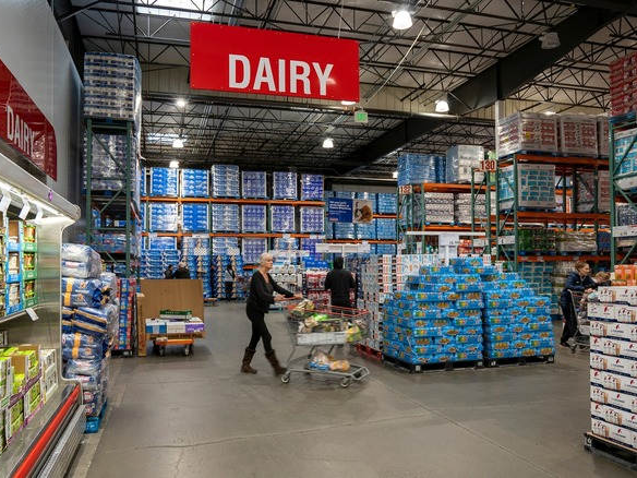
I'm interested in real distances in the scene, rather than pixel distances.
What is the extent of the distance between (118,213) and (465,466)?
10.8 metres

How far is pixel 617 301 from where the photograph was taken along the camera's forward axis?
4.15 metres

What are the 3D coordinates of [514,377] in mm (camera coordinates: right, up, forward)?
(2677, -1899, 6863)

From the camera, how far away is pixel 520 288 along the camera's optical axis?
7771 millimetres

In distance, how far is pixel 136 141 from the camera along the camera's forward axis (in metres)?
10.4

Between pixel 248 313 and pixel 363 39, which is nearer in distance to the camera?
pixel 248 313

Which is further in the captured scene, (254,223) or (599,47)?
(254,223)

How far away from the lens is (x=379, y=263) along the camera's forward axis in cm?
821

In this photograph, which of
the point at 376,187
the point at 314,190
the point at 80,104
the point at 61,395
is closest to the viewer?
the point at 61,395

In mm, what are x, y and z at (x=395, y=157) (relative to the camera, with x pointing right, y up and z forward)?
(4173, 4467, 26844)

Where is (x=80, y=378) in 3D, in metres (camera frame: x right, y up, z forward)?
(-2.13, -1.24, 4.13)

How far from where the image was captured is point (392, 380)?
6569mm

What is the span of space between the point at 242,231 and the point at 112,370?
1279 centimetres

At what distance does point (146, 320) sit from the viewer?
27.0ft

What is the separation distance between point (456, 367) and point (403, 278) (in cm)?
155

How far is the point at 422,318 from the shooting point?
698 cm

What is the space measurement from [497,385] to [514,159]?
6.77 meters

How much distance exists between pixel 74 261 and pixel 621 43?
54.4ft

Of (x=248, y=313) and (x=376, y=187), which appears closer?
(x=248, y=313)

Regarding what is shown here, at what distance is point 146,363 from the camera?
7489mm

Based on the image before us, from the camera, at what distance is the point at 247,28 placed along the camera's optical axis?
5.81 metres

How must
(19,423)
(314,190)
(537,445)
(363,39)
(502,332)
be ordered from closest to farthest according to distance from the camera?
(19,423) → (537,445) → (502,332) → (363,39) → (314,190)

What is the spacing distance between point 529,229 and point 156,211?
13.2m
